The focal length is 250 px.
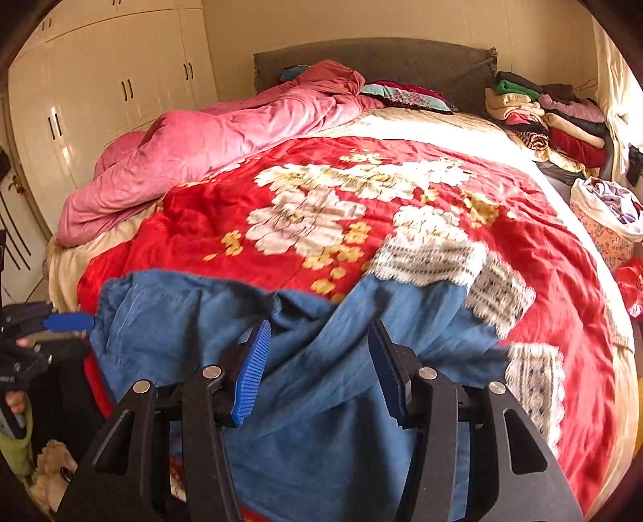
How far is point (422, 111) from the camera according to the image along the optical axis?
3.981 feet

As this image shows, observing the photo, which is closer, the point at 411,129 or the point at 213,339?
the point at 213,339

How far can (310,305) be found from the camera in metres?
0.202

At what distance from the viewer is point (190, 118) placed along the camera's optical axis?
491 mm

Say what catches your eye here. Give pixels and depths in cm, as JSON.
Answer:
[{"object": "grey headboard", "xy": [382, 60], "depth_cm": 138.7}, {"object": "blue cotton pants", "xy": [321, 401], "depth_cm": 15.7}, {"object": "white patterned knitted cloth", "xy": [434, 256], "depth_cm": 23.1}, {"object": "crumpled pink quilt", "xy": [201, 160], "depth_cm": 53.4}]

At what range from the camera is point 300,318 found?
197 mm

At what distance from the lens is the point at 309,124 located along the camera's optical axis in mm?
811

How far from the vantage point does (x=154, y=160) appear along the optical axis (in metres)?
0.447

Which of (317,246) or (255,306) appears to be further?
(317,246)

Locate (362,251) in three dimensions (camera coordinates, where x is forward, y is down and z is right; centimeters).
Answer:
(28.6, -1.4, 5.0)

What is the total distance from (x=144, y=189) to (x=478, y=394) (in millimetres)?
665

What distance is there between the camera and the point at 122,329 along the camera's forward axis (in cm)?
20.6

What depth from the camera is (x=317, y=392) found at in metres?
0.161

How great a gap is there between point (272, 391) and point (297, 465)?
0.062m

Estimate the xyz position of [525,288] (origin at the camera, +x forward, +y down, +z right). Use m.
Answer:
(0.185, 0.025, 0.210)

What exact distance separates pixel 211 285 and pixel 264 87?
2416mm

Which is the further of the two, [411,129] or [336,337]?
[411,129]

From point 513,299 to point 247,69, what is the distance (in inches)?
114.20
